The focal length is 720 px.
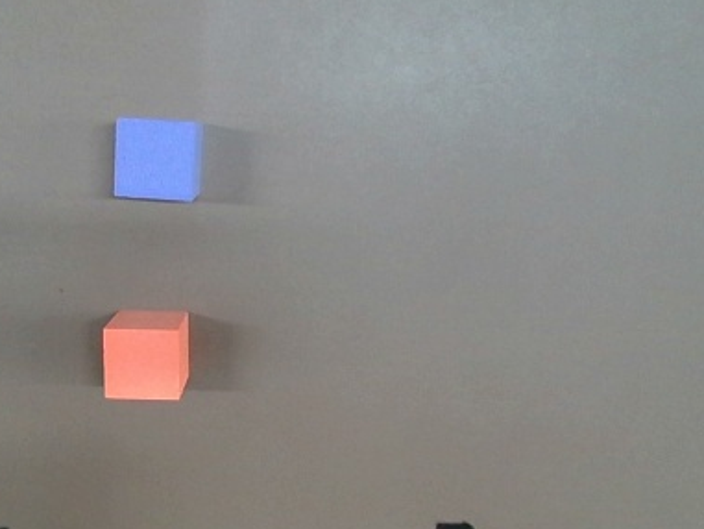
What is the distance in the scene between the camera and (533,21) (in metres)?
0.601

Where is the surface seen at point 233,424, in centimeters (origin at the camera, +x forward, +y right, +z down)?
(65.0, -11.0, 14.8)

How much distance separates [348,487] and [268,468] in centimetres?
7.7

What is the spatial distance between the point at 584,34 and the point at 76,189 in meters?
0.442

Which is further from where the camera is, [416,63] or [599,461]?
[599,461]

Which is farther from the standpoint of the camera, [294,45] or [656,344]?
[656,344]

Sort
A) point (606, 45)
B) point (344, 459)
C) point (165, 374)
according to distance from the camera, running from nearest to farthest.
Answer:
1. point (165, 374)
2. point (606, 45)
3. point (344, 459)

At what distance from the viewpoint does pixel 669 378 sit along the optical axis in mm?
674

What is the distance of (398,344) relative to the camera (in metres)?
0.647

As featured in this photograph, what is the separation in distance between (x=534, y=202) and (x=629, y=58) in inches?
5.39

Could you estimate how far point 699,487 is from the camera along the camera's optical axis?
2.291ft

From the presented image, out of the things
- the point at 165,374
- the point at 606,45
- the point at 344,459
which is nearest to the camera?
the point at 165,374

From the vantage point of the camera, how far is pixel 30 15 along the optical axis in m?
0.564

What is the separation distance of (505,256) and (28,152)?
0.420m

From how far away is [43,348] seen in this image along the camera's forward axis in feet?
2.035

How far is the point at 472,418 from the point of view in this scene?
66.7 centimetres

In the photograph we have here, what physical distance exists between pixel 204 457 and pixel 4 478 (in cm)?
19.3

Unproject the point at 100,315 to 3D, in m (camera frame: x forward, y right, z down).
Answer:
(0.619, -0.225, 0.046)

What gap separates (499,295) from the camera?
2.118 feet

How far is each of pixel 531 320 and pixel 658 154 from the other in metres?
0.175

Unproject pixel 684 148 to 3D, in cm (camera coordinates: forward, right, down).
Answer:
(63.3, 27.7, -9.7)

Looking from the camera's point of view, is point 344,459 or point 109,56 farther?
point 344,459

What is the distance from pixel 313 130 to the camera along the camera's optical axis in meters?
0.603
